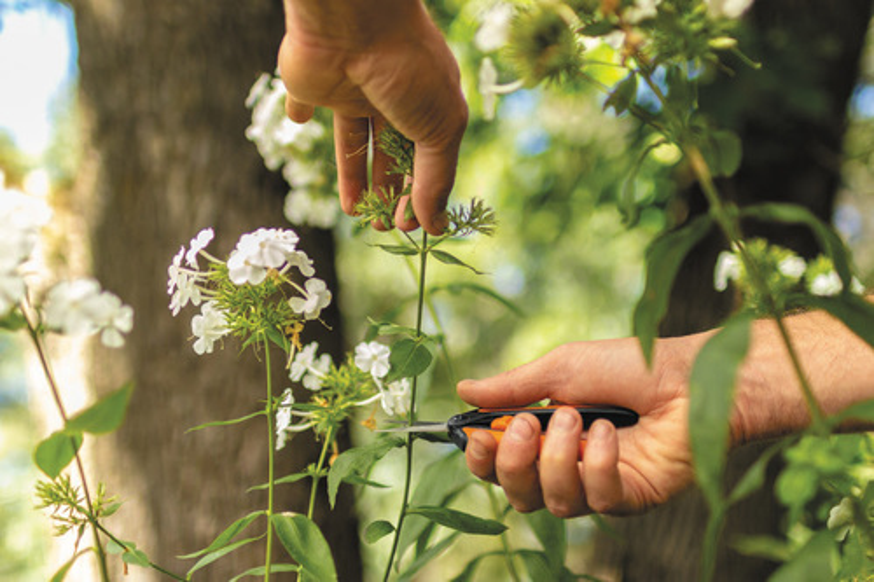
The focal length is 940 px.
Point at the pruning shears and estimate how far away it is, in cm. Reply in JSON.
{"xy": [504, 420], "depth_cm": 66.3}
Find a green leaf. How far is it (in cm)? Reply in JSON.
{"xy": [715, 402], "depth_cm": 39.4}
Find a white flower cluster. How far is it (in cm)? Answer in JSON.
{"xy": [240, 273], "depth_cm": 54.5}
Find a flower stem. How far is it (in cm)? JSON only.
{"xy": [411, 418], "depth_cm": 61.7}
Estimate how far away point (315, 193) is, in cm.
88.0
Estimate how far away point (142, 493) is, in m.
0.901
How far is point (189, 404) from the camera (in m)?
0.900
